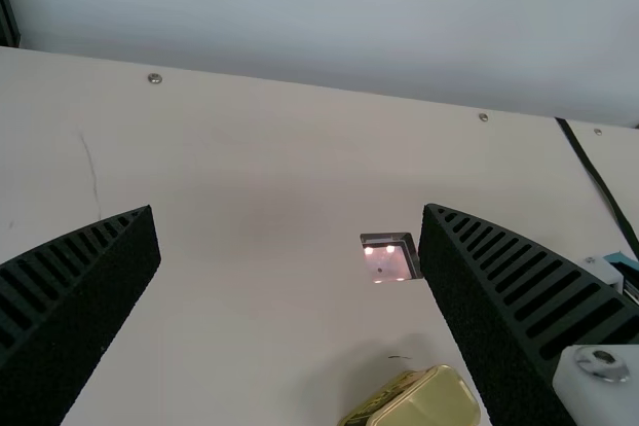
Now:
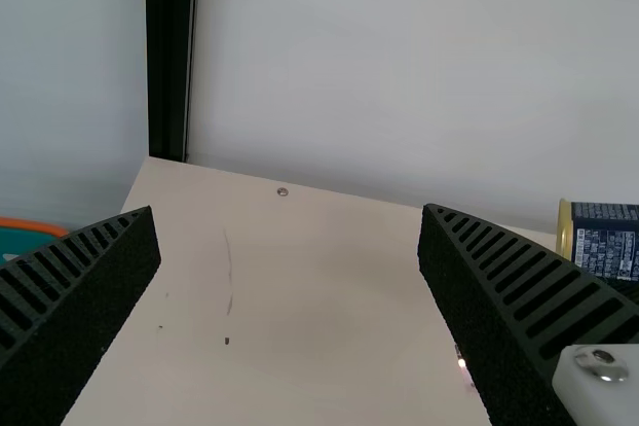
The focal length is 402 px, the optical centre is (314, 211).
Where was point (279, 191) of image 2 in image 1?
[151, 78]
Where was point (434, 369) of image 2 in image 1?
[337, 265]
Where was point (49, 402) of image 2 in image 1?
on the gripper
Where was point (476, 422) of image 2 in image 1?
[378, 310]
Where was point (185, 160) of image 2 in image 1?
[16, 42]
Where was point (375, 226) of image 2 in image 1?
[272, 114]
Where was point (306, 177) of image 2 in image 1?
[188, 58]
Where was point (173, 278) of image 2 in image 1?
[16, 202]
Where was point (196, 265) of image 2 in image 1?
[48, 183]
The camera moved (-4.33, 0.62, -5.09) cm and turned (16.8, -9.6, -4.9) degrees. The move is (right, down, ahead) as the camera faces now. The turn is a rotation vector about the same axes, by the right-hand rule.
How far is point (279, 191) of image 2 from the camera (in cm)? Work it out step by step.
Same point in image 1: (151, 78)
Lens distortion: small
With the camera's turn undone = (151, 78) rotated by (-16.8, 9.6, 4.9) degrees = (237, 195)
Shift in x = 237 - 279 = -42 px
Pixels from centre = 237 - 314 = -77 px
Depth = (focal length * move right - pixels from centre * move ahead) / shift = (402 * (-4.33) - (-77) * (-5.09)) / (-42) = (-1740.66 - 391.93) / (-42) = -2132.59 / (-42) = 50.8 cm
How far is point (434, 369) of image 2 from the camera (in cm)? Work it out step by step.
Same point in image 1: (337, 265)
Lens distortion: small
With the camera's turn undone = (337, 265) rotated by (-16.8, 9.6, 4.9) degrees = (401, 402)
Shift in x = 401 - 434 = -33 px
Pixels from centre = 401 - 314 = 87 px
Depth = (focal length * move right - pixels from centre * move ahead) / shift = (402 * (-4.33) - 87 * (-5.09)) / (-33) = (-1740.66 - (-442.83)) / (-33) = -1297.83 / (-33) = 39.3 cm
